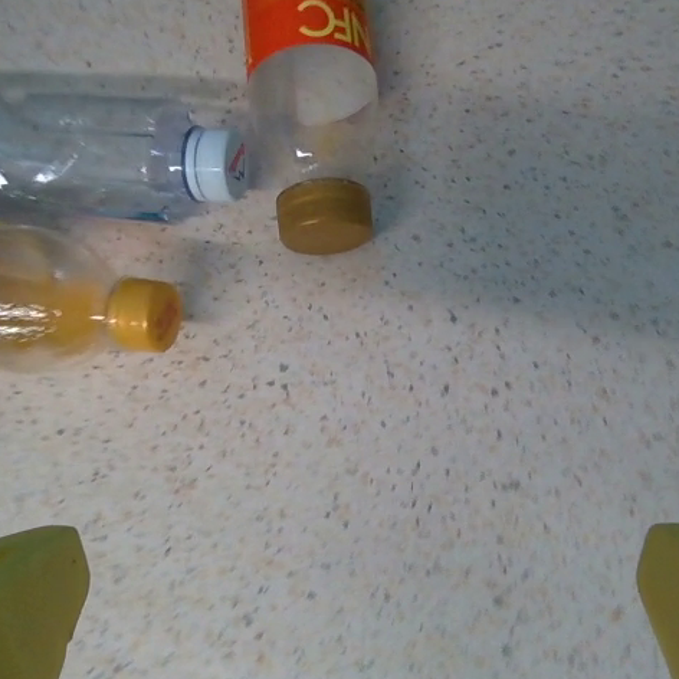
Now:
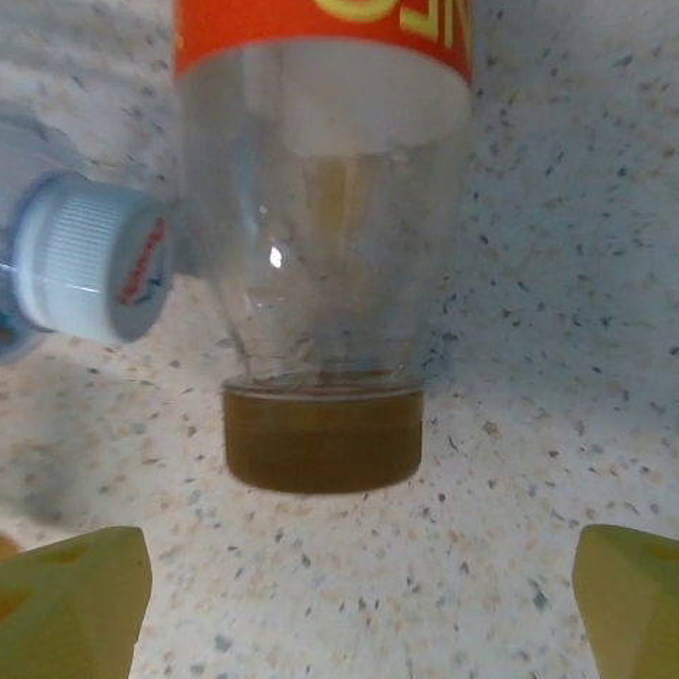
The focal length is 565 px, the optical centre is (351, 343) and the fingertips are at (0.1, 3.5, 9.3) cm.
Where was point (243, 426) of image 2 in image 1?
[288, 204]
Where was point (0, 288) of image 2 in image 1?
[179, 179]
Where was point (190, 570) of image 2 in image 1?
[264, 331]
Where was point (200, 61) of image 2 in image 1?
[259, 64]
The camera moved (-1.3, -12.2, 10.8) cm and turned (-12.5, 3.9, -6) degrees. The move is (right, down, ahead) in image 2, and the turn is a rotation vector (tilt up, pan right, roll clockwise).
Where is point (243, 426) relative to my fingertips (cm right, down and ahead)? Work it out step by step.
Match in image 1: (288, 204)
Lens distortion: small
Without the rotation = (288, 204) rotated by (12.5, -3.9, 6) degrees = (265, 53)
Shift in y = 53 − 426 = -373 px
Pixels from centre = 53 − 343 = -290 px
Depth = (focal length × move down − pixels from centre × move ahead) ÷ shift = (565 × (-12.2) − (-290) × 10.8) ÷ (-373) = (-6893 − (-3132)) ÷ (-373) = -3761 ÷ (-373) = 10.1 cm
Right of the camera = (x − centre x) × depth ÷ focal length = (243 − 351) × 10.1 ÷ 565 = -1.9 cm
Down from the camera = (y − centre y) × depth ÷ focal length = (426 − 343) × 10.1 ÷ 565 = 1.5 cm
From the fingertips = (right, down, depth) − fingertips = (-1.9, 1.5, 10.1) − (0.1, 3.5, 9.3) = (-2.0, -2.0, 0.8) cm
Is that point where the fingertips would close? no
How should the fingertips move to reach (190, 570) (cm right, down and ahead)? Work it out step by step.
Match in image 1: (264, 331)
Lens distortion: small
Without the rotation = (264, 331) rotated by (12.5, -3.9, 6) degrees = (229, 193)
Shift in y = 193 − 570 = -377 px
Pixels from centre = 193 − 343 = -150 px
Depth = (focal length × move down − pixels from centre × move ahead) ÷ shift = (565 × (-12.2) − (-150) × 10.8) ÷ (-377) = (-6893 − (-1620)) ÷ (-377) = -5273 ÷ (-377) = 14.0 cm
Right of the camera = (x − centre x) × depth ÷ focal length = (190 − 351) × 14.0 ÷ 565 = -4.0 cm
Down from the camera = (y − centre y) × depth ÷ focal length = (570 − 343) × 14.0 ÷ 565 = 5.6 cm
From the fingertips = (right, down, depth) − fingertips = (-4.0, 5.6, 14.0) − (0.1, 3.5, 9.3) = (-4.1, 2.1, 4.7) cm
Is that point where the fingertips would close? no
